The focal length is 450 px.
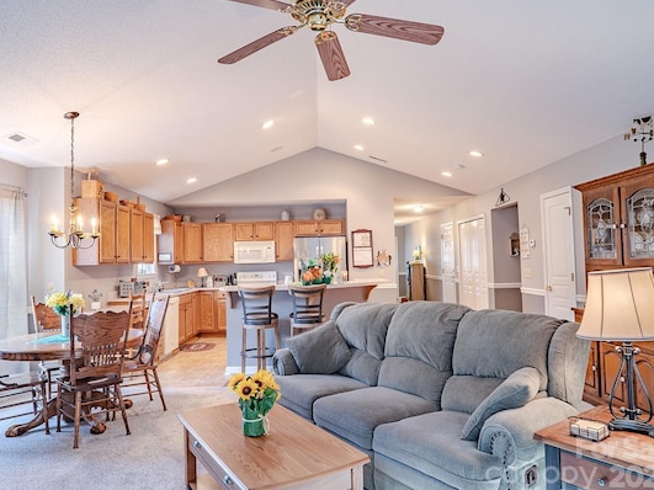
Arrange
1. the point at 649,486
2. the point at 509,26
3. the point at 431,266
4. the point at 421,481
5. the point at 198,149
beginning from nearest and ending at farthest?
the point at 649,486 < the point at 421,481 < the point at 509,26 < the point at 198,149 < the point at 431,266

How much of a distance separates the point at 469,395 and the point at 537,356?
17.7 inches

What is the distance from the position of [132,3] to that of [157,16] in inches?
9.6

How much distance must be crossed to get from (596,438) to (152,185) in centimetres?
678

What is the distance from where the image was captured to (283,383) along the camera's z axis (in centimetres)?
346

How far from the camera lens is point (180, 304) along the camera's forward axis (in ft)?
24.6

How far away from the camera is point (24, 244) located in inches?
197

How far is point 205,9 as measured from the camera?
322cm

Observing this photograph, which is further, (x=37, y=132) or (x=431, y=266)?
(x=431, y=266)

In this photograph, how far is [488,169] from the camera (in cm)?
671

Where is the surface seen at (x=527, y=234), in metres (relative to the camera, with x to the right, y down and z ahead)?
(2.82, -0.15, 6.45)

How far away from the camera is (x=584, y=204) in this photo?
4253 millimetres

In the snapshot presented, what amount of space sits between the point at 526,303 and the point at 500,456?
5.06 metres

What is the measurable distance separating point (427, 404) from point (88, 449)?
256cm

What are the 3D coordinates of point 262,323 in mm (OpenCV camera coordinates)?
(-711, 865, 4945)

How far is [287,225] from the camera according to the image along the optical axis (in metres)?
8.94

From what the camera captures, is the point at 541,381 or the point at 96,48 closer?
the point at 541,381

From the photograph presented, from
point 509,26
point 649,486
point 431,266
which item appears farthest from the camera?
point 431,266

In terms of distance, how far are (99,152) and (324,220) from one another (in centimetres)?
458

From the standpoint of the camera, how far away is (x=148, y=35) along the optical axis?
3.25m

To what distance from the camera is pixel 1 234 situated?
15.6 feet

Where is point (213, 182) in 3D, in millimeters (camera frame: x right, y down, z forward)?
(-2123, -1162, 8330)

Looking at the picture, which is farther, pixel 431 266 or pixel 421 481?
pixel 431 266
